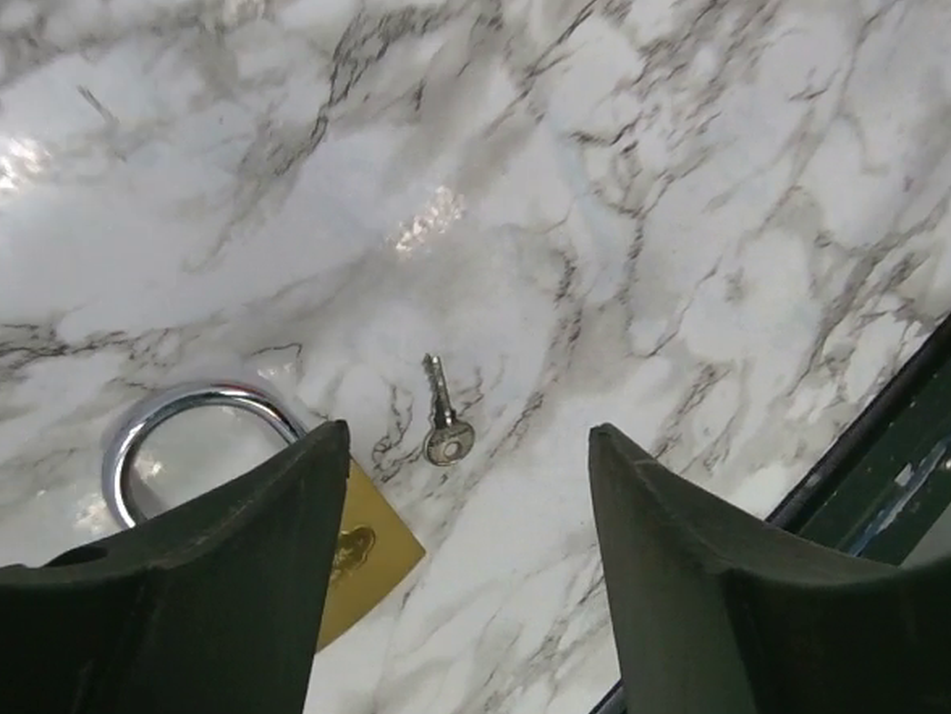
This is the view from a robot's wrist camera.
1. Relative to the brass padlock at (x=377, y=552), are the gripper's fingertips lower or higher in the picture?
Higher
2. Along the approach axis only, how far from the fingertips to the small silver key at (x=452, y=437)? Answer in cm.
4.5cm
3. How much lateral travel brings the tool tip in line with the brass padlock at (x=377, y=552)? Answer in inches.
Left by 1.3in
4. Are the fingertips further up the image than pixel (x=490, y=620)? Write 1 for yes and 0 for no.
1
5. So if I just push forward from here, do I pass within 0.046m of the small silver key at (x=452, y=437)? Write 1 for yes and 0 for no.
0
